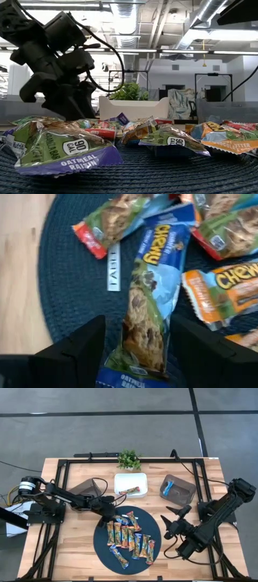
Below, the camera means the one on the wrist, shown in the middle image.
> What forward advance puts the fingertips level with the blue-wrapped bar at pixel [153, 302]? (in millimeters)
6 mm.
